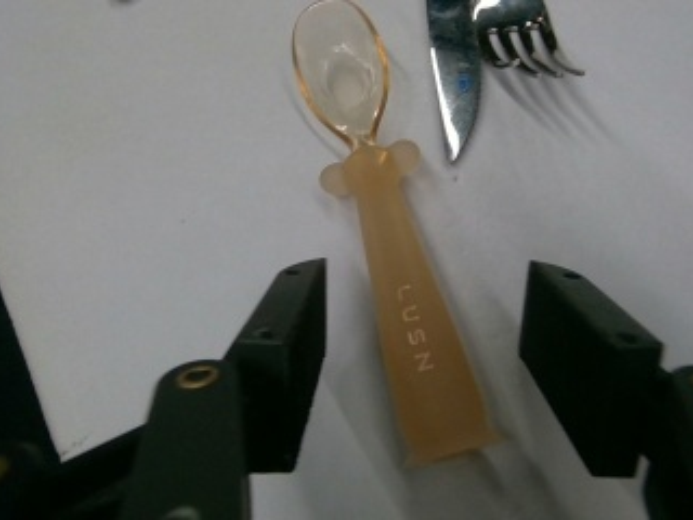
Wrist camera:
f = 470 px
Prompt: The spot at (639,306) and the spot at (208,269): which is further from the camera? Tell me briefly.
Response: That's the spot at (208,269).

Prompt: Find the amber plastic spoon. Give the pixel, then the depth in inches.
Response: (397,271), 4.3in

Prompt: i need the depth for the spot at (564,204)
Tell me briefly.
Response: It's about 4.6in away.

